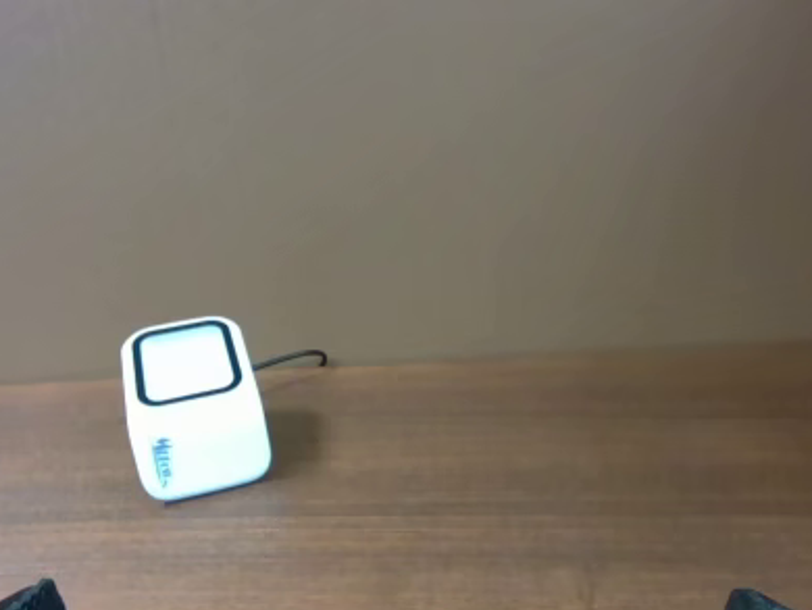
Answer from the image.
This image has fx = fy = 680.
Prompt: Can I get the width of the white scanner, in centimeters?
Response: about 8.7 centimetres

